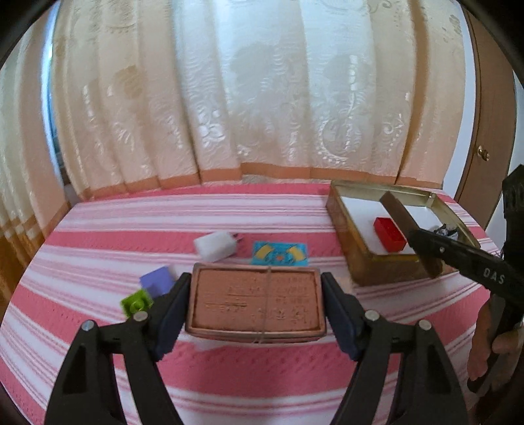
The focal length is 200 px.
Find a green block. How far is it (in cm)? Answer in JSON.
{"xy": [139, 301], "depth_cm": 15.8}
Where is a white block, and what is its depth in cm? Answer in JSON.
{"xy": [213, 247], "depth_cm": 24.7}
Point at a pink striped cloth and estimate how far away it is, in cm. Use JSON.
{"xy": [93, 260], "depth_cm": 24.4}
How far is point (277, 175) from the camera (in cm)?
43.4
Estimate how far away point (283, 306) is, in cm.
9.8
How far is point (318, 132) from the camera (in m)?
0.38
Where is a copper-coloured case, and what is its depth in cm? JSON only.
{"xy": [235, 303], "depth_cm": 9.8}
